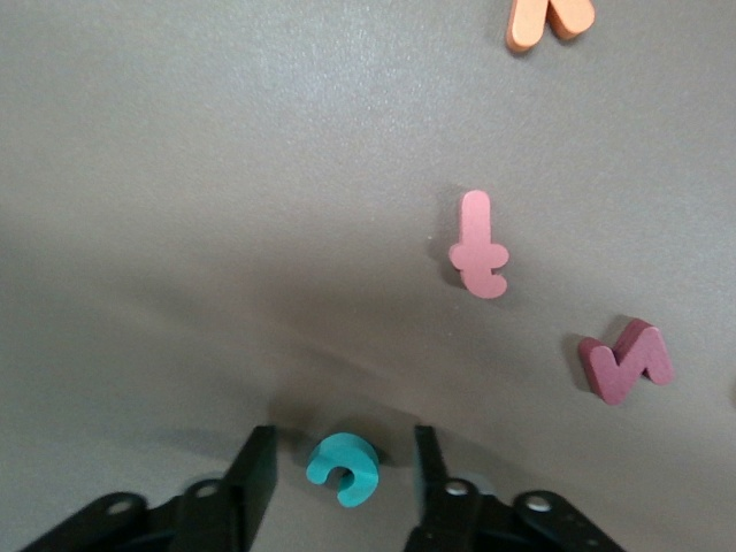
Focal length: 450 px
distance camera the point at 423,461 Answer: Approximately 133 millimetres
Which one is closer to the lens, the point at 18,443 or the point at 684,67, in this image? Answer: The point at 684,67
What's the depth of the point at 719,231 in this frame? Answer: Approximately 140 millimetres
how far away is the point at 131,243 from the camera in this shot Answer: Approximately 142 millimetres
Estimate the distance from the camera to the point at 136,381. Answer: Approximately 152 millimetres
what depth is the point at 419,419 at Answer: Approximately 155 millimetres
